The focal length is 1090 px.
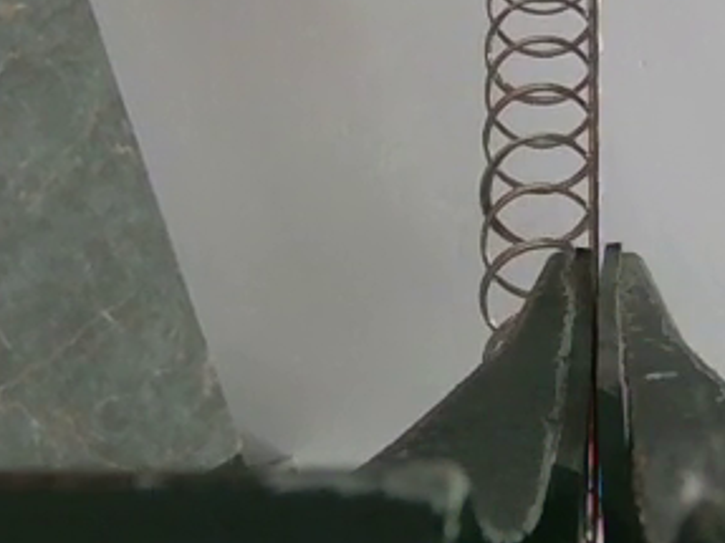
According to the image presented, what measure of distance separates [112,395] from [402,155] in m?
0.266

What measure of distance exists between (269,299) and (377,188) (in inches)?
4.74

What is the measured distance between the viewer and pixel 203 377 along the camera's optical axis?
0.835m

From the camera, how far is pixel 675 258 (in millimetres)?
790

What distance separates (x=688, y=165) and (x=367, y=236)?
0.820ft

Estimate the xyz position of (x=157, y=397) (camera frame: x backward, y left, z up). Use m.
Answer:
(-0.772, 0.127, -0.080)

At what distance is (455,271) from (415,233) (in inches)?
1.66

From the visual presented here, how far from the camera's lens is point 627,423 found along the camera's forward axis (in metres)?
0.088

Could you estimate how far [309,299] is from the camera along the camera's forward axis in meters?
0.873

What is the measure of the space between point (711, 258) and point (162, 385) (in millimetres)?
392

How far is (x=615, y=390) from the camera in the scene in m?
0.097

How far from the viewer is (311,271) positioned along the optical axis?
0.871 metres

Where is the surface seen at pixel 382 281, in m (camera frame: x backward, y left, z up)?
(-0.857, -0.019, -0.007)

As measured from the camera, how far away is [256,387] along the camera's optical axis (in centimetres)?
89.0

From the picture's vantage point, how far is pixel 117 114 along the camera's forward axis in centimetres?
83.7

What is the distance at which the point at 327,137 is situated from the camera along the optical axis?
857 millimetres

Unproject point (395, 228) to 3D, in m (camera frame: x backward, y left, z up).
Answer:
(-0.849, -0.028, 0.034)
